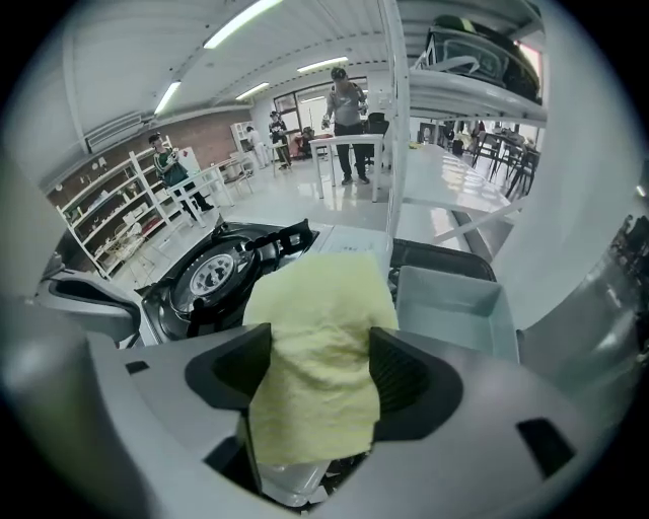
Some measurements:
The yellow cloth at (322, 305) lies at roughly 0.10 m from the camera.
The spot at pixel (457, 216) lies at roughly 1.06 m from the camera.
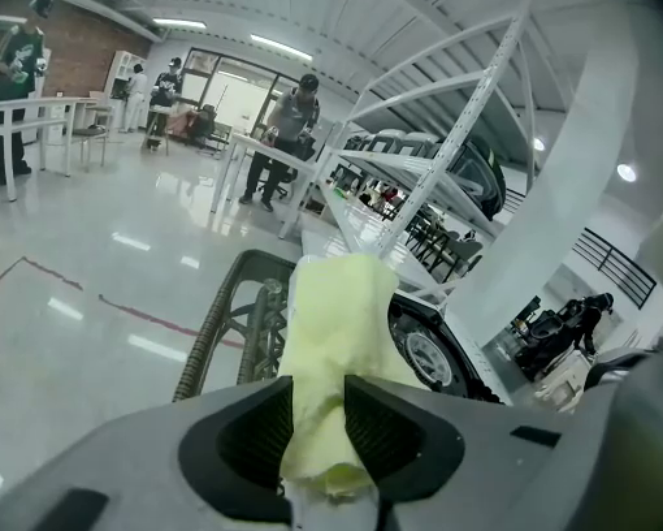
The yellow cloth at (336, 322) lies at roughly 0.12 m from the camera.
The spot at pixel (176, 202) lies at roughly 1.54 m from the camera.
